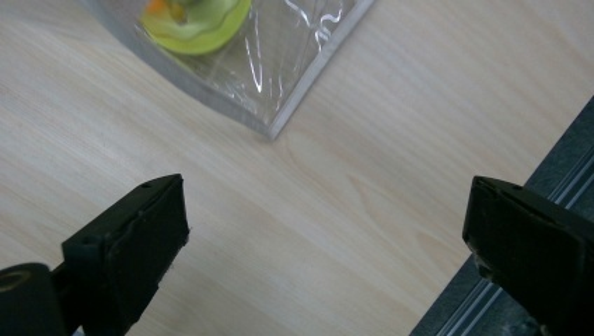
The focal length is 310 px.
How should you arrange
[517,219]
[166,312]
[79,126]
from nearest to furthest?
[517,219] < [79,126] < [166,312]

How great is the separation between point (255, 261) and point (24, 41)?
26.5cm

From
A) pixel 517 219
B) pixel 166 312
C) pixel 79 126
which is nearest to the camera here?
pixel 517 219

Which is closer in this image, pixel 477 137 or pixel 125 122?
pixel 125 122

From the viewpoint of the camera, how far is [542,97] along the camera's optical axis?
282 millimetres

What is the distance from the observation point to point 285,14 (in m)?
0.256

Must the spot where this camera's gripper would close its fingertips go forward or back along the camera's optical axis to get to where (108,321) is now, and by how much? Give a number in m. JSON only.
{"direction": "back", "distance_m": 0.050}

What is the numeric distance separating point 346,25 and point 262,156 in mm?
133

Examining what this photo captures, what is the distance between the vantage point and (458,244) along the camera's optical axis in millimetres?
292

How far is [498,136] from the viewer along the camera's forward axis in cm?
28.3

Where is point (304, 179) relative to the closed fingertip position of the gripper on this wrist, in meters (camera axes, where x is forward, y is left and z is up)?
(0.162, 0.001, -0.004)

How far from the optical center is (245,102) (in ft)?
0.856

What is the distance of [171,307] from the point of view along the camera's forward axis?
0.915 feet

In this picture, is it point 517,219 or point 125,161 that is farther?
point 125,161

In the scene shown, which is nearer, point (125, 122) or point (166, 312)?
point (125, 122)

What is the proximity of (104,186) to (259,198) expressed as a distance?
0.135 meters

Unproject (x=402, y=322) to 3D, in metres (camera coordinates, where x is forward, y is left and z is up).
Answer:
(0.297, -0.104, -0.152)

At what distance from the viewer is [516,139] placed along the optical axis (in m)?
0.284

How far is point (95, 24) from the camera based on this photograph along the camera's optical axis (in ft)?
0.815

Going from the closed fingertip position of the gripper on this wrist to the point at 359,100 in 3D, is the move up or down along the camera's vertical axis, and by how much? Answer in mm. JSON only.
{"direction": "up", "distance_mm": 67}

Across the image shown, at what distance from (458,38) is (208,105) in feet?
0.762

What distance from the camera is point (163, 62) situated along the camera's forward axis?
0.463 feet

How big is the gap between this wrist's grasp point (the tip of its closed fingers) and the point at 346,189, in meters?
0.170

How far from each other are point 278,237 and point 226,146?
0.310 feet

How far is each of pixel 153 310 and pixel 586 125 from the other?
1.275 meters

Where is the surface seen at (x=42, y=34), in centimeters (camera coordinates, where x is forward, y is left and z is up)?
(24.6, 20.7, 10.9)

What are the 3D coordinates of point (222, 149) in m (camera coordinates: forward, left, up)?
(0.266, 0.065, 0.016)
